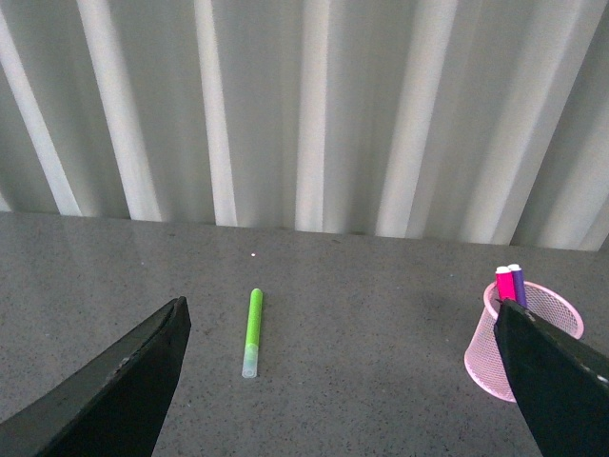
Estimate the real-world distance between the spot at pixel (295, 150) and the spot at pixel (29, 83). 15.8 inches
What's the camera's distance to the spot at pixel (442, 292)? 21.7 inches
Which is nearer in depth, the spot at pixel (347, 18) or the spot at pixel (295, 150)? The spot at pixel (347, 18)
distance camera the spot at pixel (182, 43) 21.9 inches
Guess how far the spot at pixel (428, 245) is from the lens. 26.0 inches
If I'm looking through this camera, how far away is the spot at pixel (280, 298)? 20.6 inches
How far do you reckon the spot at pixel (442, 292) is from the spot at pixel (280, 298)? 9.2 inches
